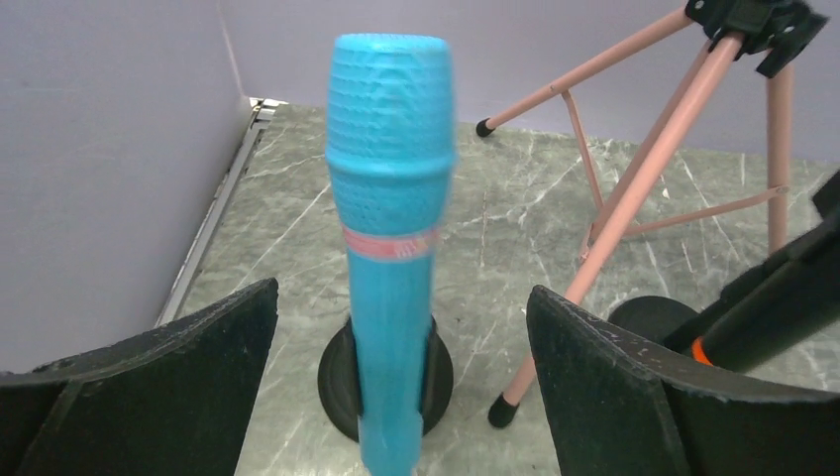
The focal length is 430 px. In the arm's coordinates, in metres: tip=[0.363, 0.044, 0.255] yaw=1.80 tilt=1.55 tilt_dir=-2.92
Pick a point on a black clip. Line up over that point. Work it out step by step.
Black clip: pixel (777, 24)
Spot straight below the gripper: (400, 305)
Gap right in the image ≈ 0.197 m
Gap up in the image ≈ 0.155 m
Image right, in the arm's axes = (cos(yaw), sin(yaw)) = (cos(1.80), sin(1.80)) = (-0.227, 0.974)
Image up, in the arm's axes = (-sin(yaw), cos(yaw)) = (-0.974, -0.227)
Move = gap right · image right + gap up · image up = 0.197 · (-0.227, 0.974) + 0.155 · (-0.974, -0.227) = (-0.196, 0.157) m
Target = tip + move = (0.363, 0.044) + (-0.196, 0.157) = (0.167, 0.201) m
Length of the move = √((-0.196)² + 0.157²) = 0.251 m
Lined up to begin with (within 0.02 m)? 0.251 ≥ 0.02, so no
